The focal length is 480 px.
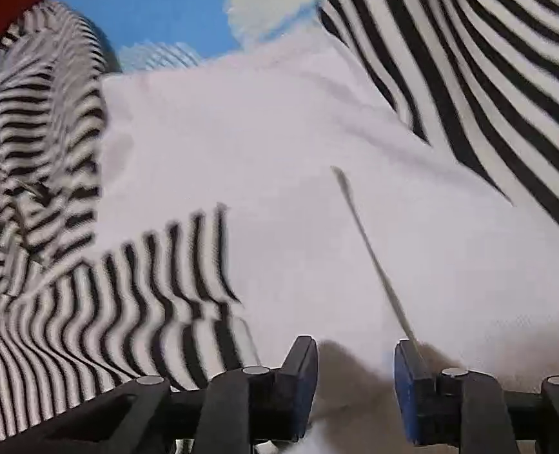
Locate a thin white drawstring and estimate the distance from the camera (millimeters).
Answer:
(377, 266), 187 millimeters

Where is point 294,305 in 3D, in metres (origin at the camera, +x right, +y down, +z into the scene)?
(0.006, 0.032, 0.199)

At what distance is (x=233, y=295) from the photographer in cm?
21.7

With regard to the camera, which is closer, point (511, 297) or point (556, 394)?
point (556, 394)

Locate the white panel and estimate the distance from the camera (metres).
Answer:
(296, 205), 0.219 metres

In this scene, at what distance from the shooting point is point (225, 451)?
0.224ft

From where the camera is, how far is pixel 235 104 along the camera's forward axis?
265mm

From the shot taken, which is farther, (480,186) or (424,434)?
(480,186)

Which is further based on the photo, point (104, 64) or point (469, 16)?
point (104, 64)

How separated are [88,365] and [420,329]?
0.596 ft

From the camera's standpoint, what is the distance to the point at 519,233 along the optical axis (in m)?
0.16

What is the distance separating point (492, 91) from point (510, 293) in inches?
3.67

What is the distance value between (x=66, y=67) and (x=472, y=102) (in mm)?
330

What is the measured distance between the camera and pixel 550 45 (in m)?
0.20

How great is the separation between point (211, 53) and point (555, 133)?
0.23 m

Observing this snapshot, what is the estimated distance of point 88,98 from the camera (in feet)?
1.05

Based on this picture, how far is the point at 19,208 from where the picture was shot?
1.076 feet

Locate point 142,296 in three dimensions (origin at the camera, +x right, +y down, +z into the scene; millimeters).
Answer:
(-72, 36, 245)

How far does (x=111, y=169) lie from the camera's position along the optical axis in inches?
11.90
